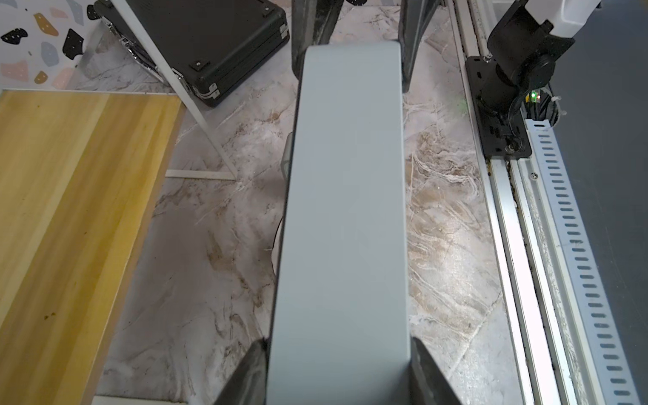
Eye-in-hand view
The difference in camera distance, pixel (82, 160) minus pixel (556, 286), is -8 cm.
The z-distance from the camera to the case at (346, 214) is 9 cm.
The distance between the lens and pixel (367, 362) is 8 cm.
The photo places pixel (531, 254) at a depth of 38 cm.
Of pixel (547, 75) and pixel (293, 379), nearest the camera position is pixel (293, 379).
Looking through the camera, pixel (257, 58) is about 50 cm away.
